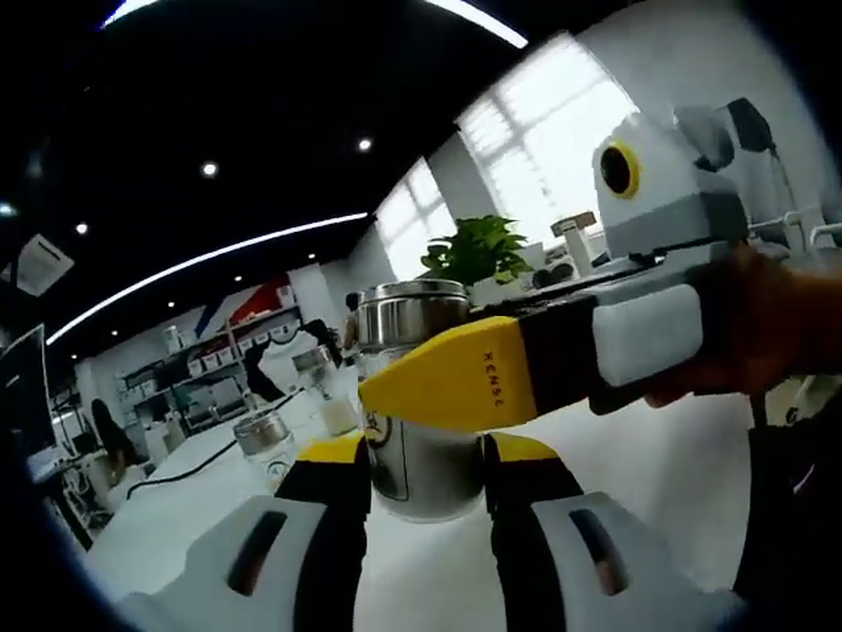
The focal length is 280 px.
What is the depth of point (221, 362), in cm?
368.9
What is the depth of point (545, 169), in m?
2.04
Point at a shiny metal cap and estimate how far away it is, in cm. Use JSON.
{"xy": [261, 431], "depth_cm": 15.6}
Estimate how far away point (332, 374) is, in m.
0.34
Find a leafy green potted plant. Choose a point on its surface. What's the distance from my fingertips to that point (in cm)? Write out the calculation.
Where the fingertips would meet: pixel (424, 420), depth ≈ 12.4 cm
Leafy green potted plant: pixel (480, 253), depth ≈ 89.5 cm
Ahead = object depth - fingertip depth = 89.5 - 12.4 = 77.1 cm
Right of the fingertips ≈ 17.4 cm
Down from the fingertips ≈ -25.2 cm
Distance = sqrt(ahead^2 + right^2 + down^2) = sqrt(77.1^2 + 17.4^2 + (-25.2)^2) = 83.0 cm
